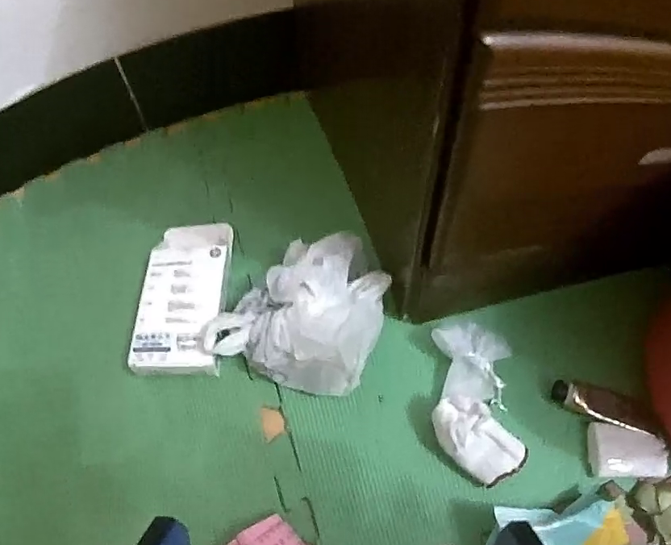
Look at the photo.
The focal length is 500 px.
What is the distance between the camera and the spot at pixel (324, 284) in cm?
38.3 cm

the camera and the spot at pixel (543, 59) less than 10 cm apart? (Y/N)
N

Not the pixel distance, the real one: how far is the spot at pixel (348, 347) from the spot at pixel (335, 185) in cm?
20.0 cm

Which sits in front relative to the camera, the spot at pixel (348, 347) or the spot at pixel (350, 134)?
the spot at pixel (348, 347)

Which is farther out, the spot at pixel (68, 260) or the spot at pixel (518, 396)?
the spot at pixel (68, 260)

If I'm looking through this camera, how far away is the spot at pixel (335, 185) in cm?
50.8 cm

